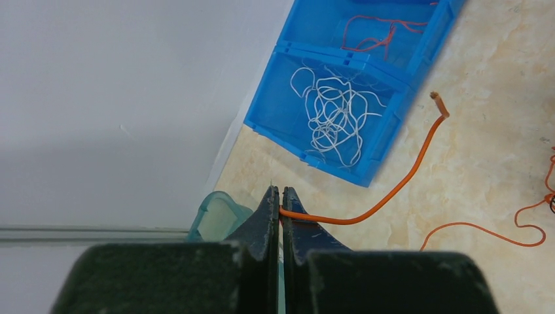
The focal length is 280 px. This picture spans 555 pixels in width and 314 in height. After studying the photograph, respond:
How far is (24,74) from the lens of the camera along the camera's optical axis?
1.549 feet

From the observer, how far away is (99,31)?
504mm

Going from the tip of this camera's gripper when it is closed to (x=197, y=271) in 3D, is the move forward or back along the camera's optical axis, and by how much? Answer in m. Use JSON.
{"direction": "back", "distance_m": 0.117}

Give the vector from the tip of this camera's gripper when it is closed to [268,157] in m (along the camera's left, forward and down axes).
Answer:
(0.030, 0.480, -0.019)

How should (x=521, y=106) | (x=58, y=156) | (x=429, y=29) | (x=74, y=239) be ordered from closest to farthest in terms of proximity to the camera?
(x=521, y=106) < (x=429, y=29) < (x=58, y=156) < (x=74, y=239)

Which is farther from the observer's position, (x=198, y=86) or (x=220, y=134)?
(x=220, y=134)

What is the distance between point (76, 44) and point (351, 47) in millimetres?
493

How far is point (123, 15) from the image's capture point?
51.4 centimetres

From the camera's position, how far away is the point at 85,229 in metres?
0.63

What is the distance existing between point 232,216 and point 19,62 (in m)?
0.47

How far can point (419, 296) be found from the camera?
0.03 m

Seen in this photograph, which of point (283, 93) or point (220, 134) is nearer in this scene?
point (283, 93)

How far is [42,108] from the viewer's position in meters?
0.51

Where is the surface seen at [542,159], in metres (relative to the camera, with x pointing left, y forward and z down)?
(-0.285, 0.307, 0.003)

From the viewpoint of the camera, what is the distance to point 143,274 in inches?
1.27

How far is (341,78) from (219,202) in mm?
349

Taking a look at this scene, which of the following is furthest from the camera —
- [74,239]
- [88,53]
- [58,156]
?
[74,239]

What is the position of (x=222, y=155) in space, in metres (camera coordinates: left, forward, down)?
(0.161, 0.760, -0.005)

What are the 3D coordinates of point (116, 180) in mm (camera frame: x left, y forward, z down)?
(375, 637, 53)

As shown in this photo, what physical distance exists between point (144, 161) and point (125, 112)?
0.411ft

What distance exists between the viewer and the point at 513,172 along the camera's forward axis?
0.32 meters

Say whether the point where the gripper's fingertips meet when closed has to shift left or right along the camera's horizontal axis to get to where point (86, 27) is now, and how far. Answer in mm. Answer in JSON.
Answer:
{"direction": "left", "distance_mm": 344}

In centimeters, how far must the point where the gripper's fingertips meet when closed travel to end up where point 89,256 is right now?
11.8

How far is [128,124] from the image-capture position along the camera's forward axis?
60.2 cm

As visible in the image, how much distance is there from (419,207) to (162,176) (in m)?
0.58

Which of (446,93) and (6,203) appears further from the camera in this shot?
(6,203)

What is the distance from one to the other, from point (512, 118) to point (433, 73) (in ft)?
0.39
